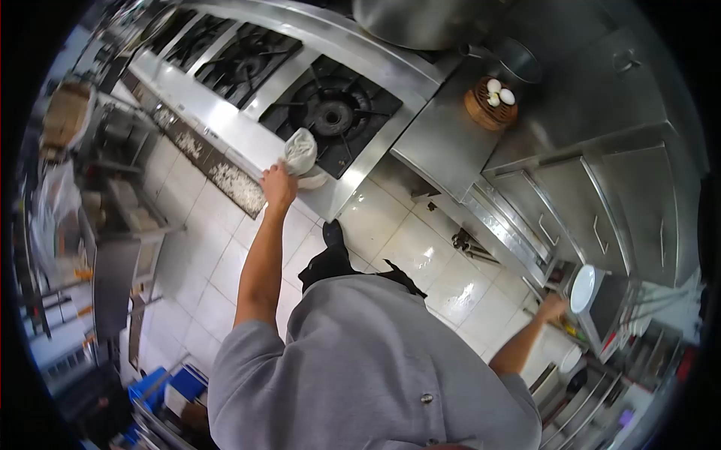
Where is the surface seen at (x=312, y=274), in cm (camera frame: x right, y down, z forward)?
(-14.1, 11.8, 60.5)

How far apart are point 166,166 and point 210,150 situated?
40.8cm

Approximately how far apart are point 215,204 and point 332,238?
81.7 cm

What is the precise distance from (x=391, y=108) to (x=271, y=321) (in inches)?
23.65

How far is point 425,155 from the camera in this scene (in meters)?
0.555

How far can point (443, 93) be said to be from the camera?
1.758ft

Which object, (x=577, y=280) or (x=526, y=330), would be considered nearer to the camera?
(x=526, y=330)

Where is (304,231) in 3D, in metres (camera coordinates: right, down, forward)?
(-0.362, 0.005, 1.342)

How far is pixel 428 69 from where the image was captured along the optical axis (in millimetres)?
488

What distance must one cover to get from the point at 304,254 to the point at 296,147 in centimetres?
87.0

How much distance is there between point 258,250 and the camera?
15.85 inches

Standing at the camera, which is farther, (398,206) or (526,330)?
(398,206)

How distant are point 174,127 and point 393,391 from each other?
211.5 centimetres

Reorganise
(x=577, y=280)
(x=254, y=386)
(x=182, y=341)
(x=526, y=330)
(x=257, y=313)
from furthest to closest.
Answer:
(x=182, y=341) → (x=577, y=280) → (x=526, y=330) → (x=257, y=313) → (x=254, y=386)

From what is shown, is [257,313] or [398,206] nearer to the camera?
[257,313]

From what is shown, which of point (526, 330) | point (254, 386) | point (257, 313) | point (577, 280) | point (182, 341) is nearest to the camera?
point (254, 386)

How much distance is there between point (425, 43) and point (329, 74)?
0.294 meters

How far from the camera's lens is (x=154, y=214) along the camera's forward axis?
3.721 feet

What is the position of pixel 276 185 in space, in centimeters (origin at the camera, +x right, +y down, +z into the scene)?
(-19.9, -10.3, 48.5)

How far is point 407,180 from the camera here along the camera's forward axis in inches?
50.93

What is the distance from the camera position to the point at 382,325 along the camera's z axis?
11.52 inches

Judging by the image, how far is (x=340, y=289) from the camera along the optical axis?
0.465 m

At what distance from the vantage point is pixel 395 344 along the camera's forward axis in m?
0.250
